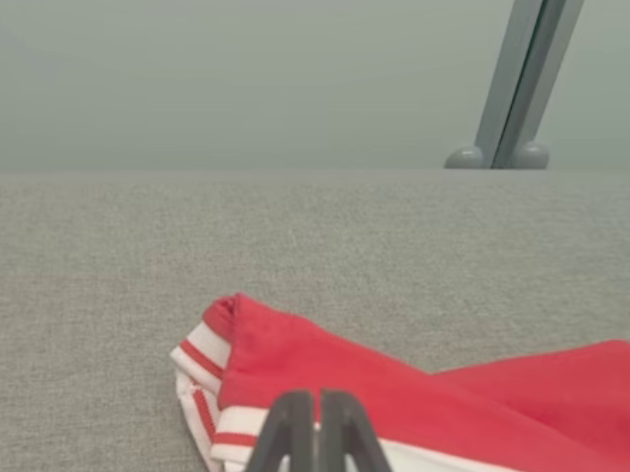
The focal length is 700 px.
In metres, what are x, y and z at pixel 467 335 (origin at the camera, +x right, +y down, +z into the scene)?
(0.061, 0.039, 0.272)

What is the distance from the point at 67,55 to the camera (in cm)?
59.9

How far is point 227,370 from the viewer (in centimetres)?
21.0

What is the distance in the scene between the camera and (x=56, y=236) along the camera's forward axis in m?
0.31

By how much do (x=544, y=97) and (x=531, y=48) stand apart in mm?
52

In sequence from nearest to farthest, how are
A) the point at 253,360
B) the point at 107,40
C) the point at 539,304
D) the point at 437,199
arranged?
the point at 253,360, the point at 539,304, the point at 437,199, the point at 107,40

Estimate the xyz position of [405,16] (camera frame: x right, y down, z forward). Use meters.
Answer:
(0.078, -0.188, 0.639)

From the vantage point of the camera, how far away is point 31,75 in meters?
0.60

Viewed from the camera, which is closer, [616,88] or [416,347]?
[416,347]

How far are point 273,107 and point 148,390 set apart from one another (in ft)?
1.50

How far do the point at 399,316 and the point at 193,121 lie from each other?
16.58 inches

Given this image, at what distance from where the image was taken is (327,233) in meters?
0.33

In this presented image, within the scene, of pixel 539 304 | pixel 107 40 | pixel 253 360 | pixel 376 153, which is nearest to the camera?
pixel 253 360

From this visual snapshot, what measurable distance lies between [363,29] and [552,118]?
0.758ft

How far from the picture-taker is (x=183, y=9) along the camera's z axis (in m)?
0.60

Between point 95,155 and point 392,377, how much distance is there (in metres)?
0.51

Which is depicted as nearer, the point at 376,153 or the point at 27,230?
the point at 27,230

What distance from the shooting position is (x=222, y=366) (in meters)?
0.22

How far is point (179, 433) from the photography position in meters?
0.22

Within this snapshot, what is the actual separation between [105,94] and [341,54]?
207 mm

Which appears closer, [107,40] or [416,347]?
[416,347]

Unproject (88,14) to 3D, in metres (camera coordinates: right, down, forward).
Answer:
(-0.179, -0.172, 0.586)

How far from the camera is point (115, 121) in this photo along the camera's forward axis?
637 millimetres
